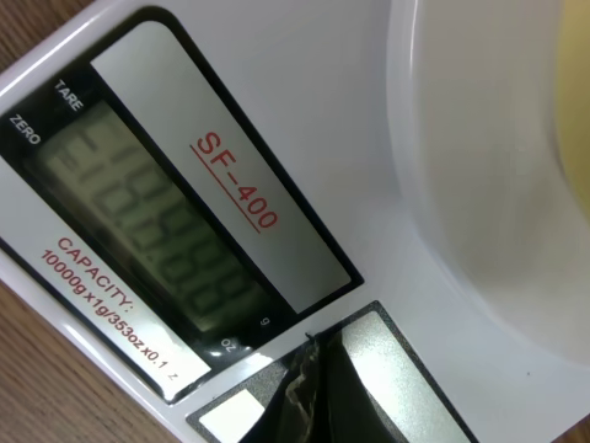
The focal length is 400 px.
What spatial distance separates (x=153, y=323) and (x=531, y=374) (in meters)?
0.097

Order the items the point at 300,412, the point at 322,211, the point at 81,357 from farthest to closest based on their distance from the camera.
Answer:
the point at 81,357, the point at 322,211, the point at 300,412

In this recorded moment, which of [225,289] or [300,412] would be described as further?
[225,289]

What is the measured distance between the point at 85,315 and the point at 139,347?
14 millimetres

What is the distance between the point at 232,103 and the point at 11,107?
0.133 feet

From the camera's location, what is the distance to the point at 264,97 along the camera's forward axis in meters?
0.078

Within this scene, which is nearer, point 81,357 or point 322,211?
point 322,211

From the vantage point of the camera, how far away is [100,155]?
8.1 cm

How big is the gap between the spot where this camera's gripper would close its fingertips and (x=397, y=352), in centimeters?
1.8

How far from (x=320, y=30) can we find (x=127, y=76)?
0.037m

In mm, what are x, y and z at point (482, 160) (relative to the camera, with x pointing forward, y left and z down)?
(70, -34, -11)

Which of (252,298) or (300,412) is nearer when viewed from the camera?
(300,412)

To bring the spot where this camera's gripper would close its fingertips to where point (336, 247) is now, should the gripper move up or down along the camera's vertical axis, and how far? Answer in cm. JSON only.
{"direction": "up", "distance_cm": 2.8}

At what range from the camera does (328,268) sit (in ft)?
0.291

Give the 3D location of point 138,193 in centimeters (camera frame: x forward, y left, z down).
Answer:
(8.3, 3.1, -0.6)

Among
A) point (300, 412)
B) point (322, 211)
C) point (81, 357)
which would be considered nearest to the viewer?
point (300, 412)

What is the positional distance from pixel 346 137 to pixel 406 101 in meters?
0.015

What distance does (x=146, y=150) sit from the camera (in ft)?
0.265

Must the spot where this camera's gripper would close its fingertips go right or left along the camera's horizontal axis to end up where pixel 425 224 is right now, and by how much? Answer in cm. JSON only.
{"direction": "right", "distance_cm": 1.9}

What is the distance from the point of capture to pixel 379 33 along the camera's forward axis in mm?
76

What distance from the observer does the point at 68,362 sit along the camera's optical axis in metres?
0.109

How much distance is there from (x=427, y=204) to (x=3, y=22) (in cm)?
9.6

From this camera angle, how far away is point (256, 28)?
75mm

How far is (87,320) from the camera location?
9.2 cm

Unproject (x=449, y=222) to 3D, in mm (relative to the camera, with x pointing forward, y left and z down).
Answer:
(75, -30, 0)

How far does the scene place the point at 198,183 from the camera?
0.083 m

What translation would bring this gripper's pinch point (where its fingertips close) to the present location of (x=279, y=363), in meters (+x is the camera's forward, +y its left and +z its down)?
(0.002, 0.011, 0.000)
